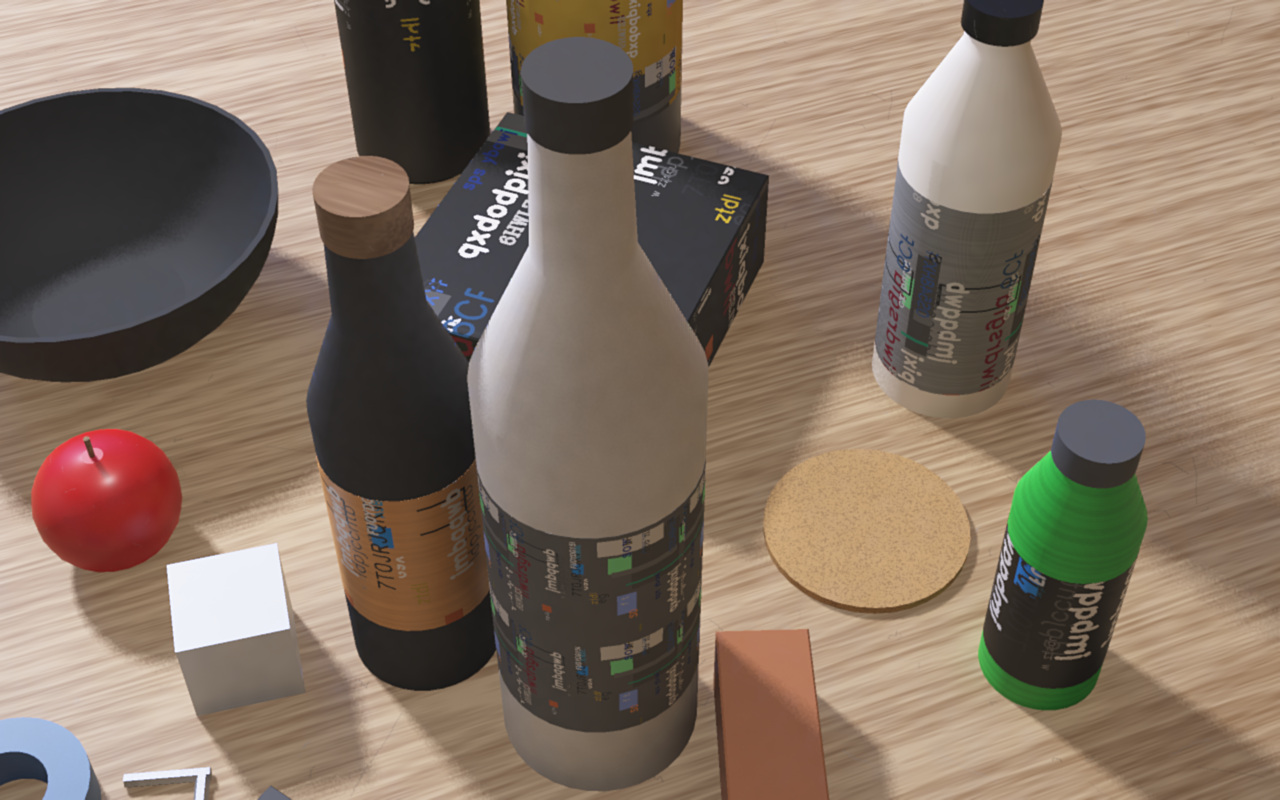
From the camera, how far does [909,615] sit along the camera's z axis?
713 mm

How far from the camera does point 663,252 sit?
2.575ft

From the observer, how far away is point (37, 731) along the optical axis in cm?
65.4

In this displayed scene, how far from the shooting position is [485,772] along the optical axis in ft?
2.175

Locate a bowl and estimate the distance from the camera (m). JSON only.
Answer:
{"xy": [125, 229], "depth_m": 0.872}

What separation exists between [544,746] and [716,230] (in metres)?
0.264

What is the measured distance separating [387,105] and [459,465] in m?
0.313

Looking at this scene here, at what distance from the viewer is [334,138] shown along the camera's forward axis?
934 mm

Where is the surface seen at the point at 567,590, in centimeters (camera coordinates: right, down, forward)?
(-2.4, 6.2, 56.9)

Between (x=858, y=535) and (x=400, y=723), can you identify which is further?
(x=858, y=535)

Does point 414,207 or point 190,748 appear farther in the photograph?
point 414,207

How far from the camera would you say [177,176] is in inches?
34.25

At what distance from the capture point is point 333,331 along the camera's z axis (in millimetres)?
578

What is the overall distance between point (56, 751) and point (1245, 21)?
2.481ft

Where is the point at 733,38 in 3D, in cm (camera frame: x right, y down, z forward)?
(5.3, -20.7, 99.7)

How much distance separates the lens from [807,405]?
796mm

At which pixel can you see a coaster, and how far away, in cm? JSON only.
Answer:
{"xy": [866, 531], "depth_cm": 73.9}

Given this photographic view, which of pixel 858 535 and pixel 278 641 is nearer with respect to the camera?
pixel 278 641

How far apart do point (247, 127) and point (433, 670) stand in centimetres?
30.2
